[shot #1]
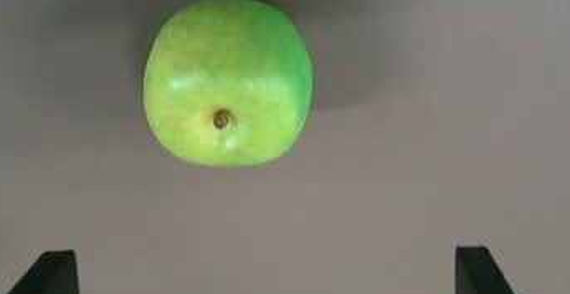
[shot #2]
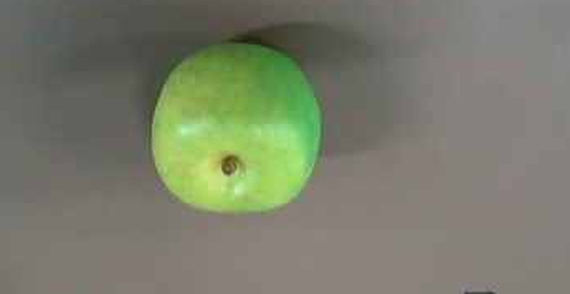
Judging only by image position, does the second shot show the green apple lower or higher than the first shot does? Lower
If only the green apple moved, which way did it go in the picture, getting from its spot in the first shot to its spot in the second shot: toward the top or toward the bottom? Toward the bottom
